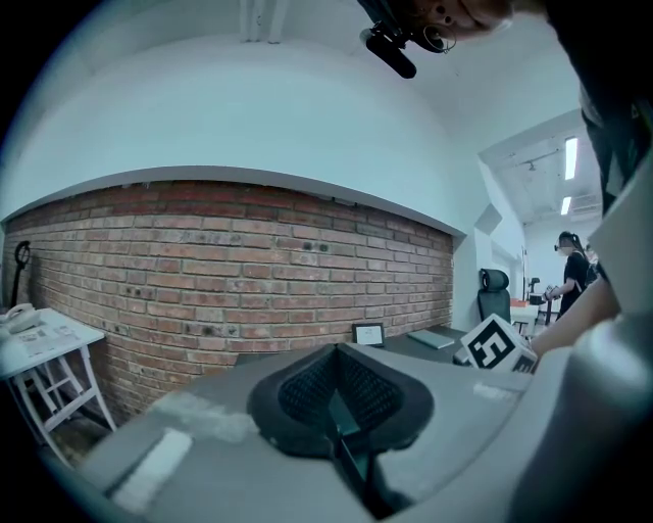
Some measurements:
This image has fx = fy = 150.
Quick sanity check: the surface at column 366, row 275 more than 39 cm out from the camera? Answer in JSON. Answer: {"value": true}
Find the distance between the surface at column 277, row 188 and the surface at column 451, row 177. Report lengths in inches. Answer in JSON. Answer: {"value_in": 46.4}
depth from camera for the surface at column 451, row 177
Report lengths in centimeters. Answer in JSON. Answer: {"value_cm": 85.4}
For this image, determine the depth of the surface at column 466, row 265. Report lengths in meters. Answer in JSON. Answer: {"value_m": 0.875}
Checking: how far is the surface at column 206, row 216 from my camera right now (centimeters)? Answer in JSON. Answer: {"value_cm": 48.4}
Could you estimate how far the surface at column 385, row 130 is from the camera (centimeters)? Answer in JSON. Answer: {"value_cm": 64.9}
